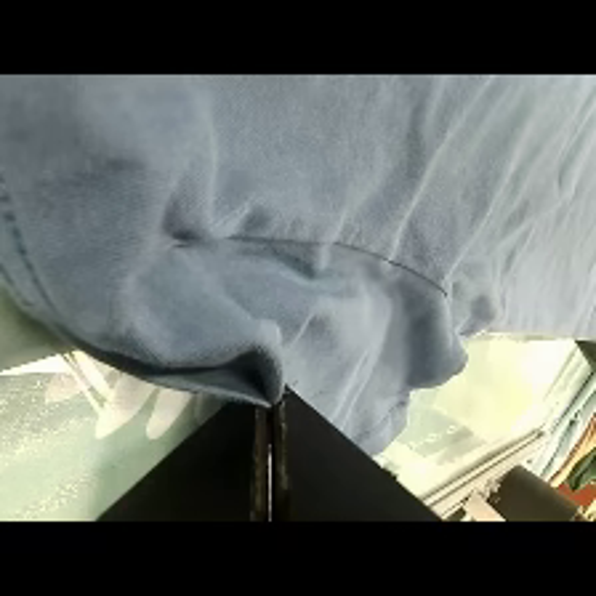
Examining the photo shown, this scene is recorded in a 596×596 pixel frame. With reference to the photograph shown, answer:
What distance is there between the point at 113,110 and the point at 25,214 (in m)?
0.025

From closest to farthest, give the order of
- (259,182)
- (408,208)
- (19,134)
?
(19,134)
(259,182)
(408,208)

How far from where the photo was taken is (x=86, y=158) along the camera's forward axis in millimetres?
116

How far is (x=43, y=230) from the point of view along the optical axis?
0.120 meters

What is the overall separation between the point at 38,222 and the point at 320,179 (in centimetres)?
9.1

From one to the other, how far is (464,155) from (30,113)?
0.183m

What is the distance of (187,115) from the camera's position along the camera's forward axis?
13.1 cm

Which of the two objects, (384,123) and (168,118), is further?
(384,123)

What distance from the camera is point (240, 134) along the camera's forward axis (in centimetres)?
15.3

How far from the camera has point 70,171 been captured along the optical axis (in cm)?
11.6

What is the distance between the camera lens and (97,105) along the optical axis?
0.114 metres

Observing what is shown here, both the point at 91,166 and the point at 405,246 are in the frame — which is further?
the point at 405,246

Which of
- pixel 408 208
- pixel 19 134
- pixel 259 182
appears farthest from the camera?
pixel 408 208

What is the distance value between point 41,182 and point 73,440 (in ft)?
0.244

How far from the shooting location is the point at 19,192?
0.375 feet

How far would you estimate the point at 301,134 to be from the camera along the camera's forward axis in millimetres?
172

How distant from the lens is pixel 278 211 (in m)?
0.173

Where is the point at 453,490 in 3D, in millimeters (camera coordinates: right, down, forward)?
(149, 155, 542)

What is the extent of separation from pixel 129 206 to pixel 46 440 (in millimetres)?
66

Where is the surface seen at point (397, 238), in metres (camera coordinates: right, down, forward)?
(0.044, -0.026, 0.235)

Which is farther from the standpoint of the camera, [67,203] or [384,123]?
[384,123]

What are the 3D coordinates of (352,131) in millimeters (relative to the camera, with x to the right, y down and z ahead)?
(22, -52, 189)

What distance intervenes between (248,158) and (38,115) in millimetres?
61
